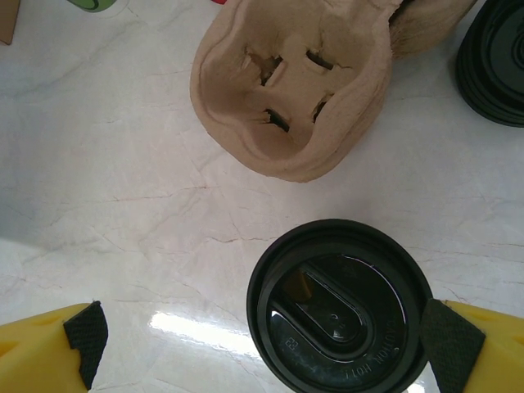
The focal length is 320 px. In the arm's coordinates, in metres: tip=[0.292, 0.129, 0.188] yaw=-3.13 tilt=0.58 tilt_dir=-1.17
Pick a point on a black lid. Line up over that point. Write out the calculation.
Black lid: pixel (339, 295)
Where the gripper would land: (293, 282)
Error right in the image ≈ 0.020 m
Error up in the image ≈ -0.005 m
Image right, in the arm's axes = (cos(yaw), sin(yaw)) = (cos(-3.13), sin(-3.13)) = (-1.000, -0.012)
Image up, in the arm's axes = (-sin(yaw), cos(yaw)) = (0.012, -1.000)
Move = error right × image right + error up × image up = 0.020 × (-1.000, -0.012) + (-0.005) × (0.012, -1.000) = (-0.020, 0.005) m
New position = tip + move = (0.292, 0.129) + (-0.020, 0.005) = (0.272, 0.134) m
Distance to move = √((-0.020)² + 0.005²) = 0.021 m
Lined up already (within 0.02 m)? 0.021 ≥ 0.02, so no
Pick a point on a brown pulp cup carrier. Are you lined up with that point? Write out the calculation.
Brown pulp cup carrier: pixel (290, 74)
Where the gripper would land: (293, 282)
Error right in the image ≈ -0.008 m
Error up in the image ≈ 0.127 m
Image right, in the arm's axes = (cos(yaw), sin(yaw)) = (cos(-3.13), sin(-3.13)) = (-1.000, -0.012)
Image up, in the arm's axes = (-sin(yaw), cos(yaw)) = (0.012, -1.000)
Move = error right × image right + error up × image up = -0.008 × (-1.000, -0.012) + 0.127 × (0.012, -1.000) = (0.010, -0.127) m
New position = tip + move = (0.292, 0.129) + (0.010, -0.127) = (0.302, 0.002) m
Distance to move = √(0.010² + (-0.127)²) = 0.127 m
Lined up (within 0.02 m)? 0.127 ≥ 0.02, so no
